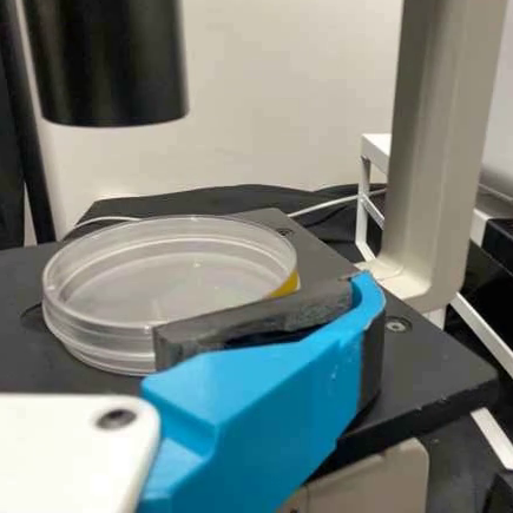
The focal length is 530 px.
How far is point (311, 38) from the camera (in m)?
0.772
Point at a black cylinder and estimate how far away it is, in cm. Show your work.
Position in the image: (102, 5)
Edge pixels: (30, 39), (180, 28)
Size in the image = √((180 − 30)² + (39 − 28)²) = 150 px
True size ≈ 4.0 cm
Depth = focal length × true size / size in the image = 530 × 4.0 / 150 = 14.1 cm
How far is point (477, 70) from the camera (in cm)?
20.1
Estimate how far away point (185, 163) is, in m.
0.806
